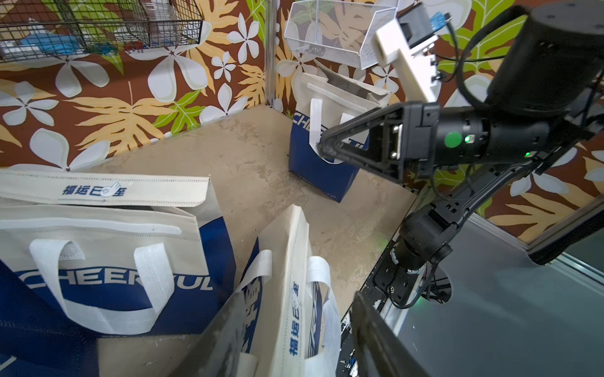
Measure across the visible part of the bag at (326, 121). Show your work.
Physical size: about 26.1 cm
Endpoints: (302, 178), (346, 77)
Size in pixels = sqrt((346 - 302)^2 + (178 - 77)^2) = 110 px
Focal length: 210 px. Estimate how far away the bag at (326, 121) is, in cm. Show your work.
Distance from the camera = focal length * physical size / size in pixels = 210 * 26.1 / 110 = 49.8 cm
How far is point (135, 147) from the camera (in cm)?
67.4
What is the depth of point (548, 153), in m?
0.200
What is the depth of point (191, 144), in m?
0.693
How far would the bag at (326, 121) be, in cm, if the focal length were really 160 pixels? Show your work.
Distance from the camera = focal length * physical size / size in pixels = 160 * 26.1 / 110 = 38.0 cm
